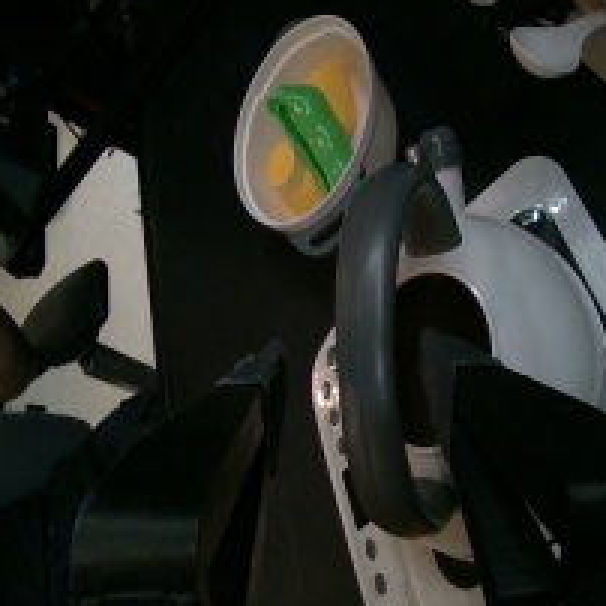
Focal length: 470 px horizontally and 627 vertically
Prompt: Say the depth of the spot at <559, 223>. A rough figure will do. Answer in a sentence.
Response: From where the picture was taken, the spot at <559, 223> is about 251 mm away.

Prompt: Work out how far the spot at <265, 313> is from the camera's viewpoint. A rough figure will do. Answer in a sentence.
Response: From the viewpoint of this photo, the spot at <265, 313> is 386 mm away.

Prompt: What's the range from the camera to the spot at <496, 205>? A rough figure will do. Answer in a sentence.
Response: Relative to the camera, the spot at <496, 205> sits at a depth of 275 mm.

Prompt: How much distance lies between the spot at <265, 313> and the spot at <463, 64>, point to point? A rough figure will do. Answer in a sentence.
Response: Taking depth into account, the spot at <265, 313> and the spot at <463, 64> are 203 mm apart.

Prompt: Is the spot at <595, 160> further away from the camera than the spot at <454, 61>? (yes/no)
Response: no

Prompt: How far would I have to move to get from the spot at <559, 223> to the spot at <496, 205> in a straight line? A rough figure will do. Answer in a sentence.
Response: As the crow flies, the spot at <559, 223> to the spot at <496, 205> is 37 mm.

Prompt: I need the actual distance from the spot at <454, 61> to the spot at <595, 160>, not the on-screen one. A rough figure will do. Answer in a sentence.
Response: A string stretched from the spot at <454, 61> to the spot at <595, 160> would measure 111 mm.

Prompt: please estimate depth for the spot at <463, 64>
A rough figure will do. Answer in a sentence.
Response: The distance between the camera and the spot at <463, 64> comes out to 314 mm.

